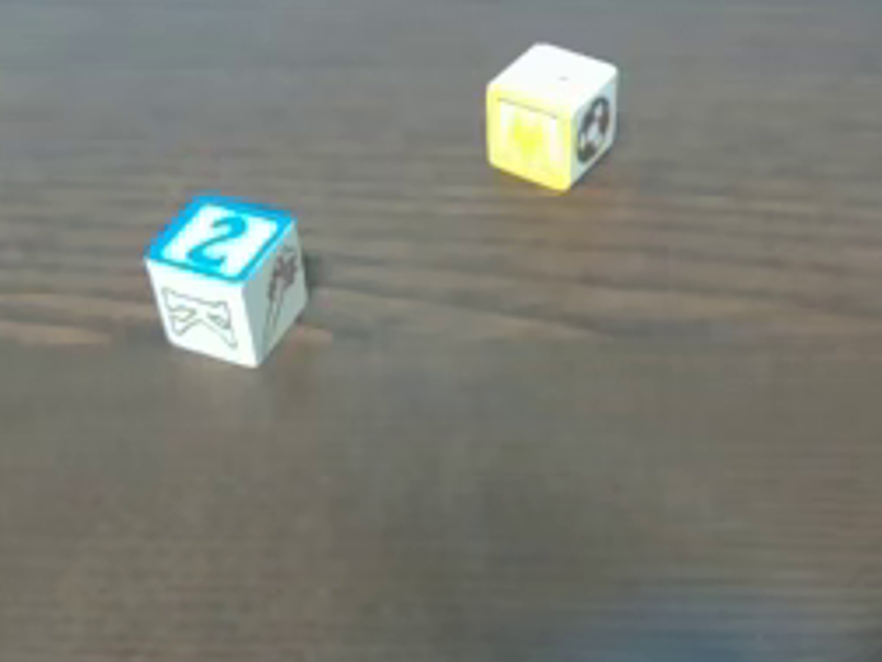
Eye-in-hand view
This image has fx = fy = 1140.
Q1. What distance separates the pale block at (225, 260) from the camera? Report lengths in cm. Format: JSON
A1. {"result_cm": 28.6}

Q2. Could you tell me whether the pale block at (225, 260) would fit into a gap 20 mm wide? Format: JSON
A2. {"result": false}

